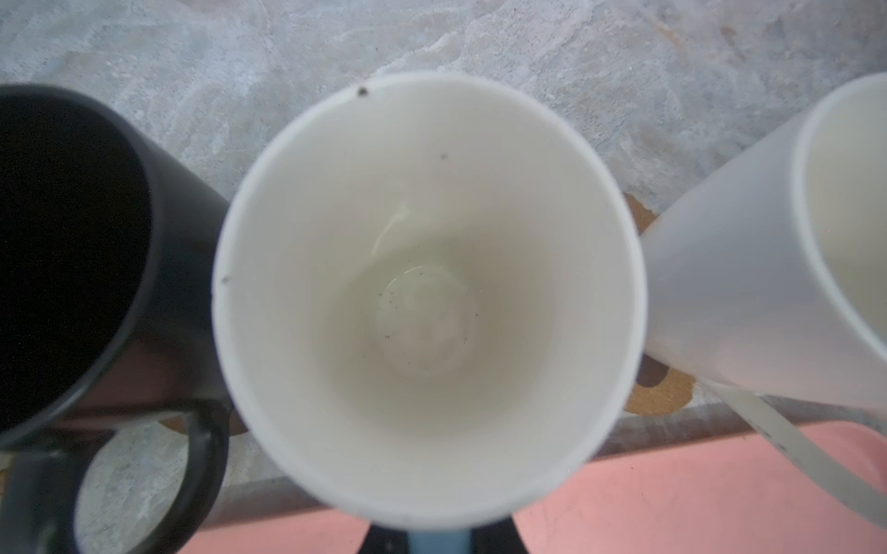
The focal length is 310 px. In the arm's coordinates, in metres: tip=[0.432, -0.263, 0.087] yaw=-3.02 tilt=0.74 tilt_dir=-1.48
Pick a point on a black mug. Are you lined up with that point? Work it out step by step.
Black mug: pixel (71, 240)
Going straight down, the gripper lands at: (434, 424)
Offset right in the picture ≈ -0.126 m
Offset up in the picture ≈ 0.066 m
Picture right, in the arm's axes = (cos(yaw), sin(yaw)) = (cos(-3.02), sin(-3.02)) = (-0.993, -0.121)
Picture up, in the arm's axes = (-sin(yaw), cos(yaw)) = (0.121, -0.993)
Move = offset right × picture right + offset up × picture up = -0.126 × (-0.993, -0.121) + 0.066 × (0.121, -0.993) = (0.133, -0.050) m
Goal = tip + move = (0.432, -0.263) + (0.133, -0.050) = (0.565, -0.313) m
Length of the move = √(0.133² + (-0.050)²) = 0.142 m
Lined up (within 0.02 m)? 0.142 ≥ 0.02, so no
